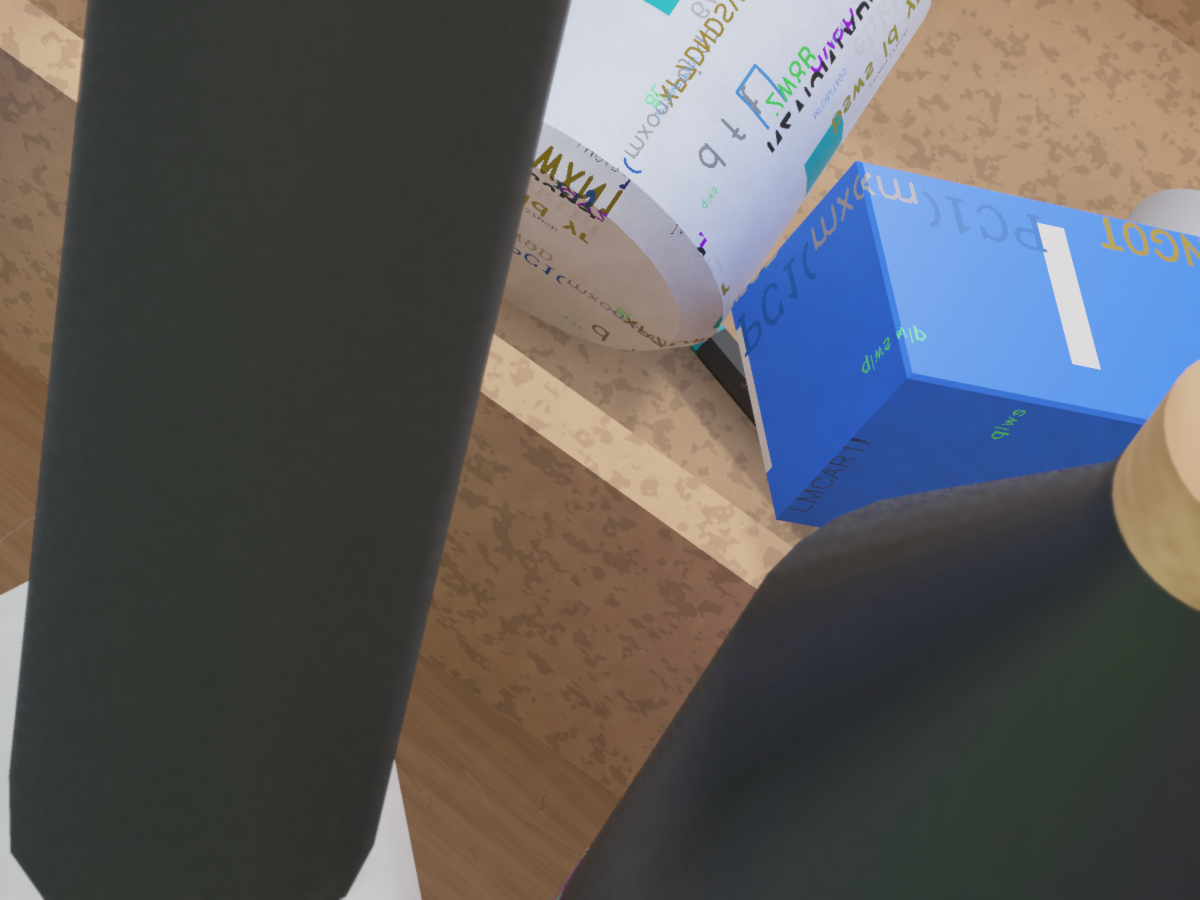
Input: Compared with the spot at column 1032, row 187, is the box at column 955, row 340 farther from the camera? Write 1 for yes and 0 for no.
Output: 0
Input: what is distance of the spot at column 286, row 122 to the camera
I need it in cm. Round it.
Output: 52
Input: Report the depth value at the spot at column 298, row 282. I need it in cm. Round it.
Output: 54
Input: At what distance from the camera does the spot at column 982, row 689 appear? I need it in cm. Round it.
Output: 63
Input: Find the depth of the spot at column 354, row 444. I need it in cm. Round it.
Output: 57
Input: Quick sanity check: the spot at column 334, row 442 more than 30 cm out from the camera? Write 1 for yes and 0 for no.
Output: 1
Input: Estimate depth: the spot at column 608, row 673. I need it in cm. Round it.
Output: 91
